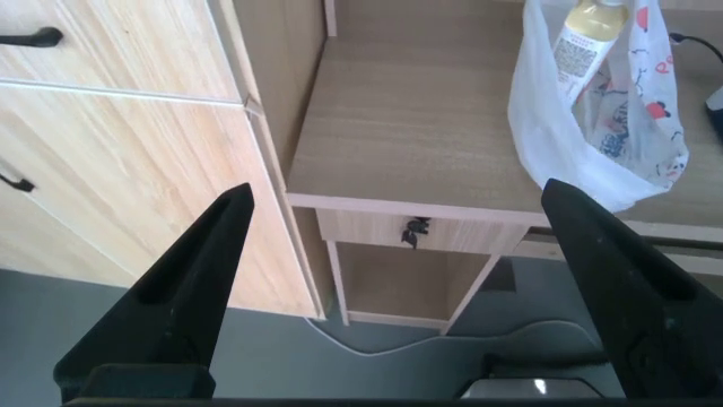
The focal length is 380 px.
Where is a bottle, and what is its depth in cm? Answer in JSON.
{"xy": [595, 20], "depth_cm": 43.2}
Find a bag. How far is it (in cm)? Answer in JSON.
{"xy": [634, 159], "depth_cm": 47.8}
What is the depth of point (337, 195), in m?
0.468
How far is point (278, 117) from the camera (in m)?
0.476
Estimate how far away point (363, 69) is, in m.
0.606
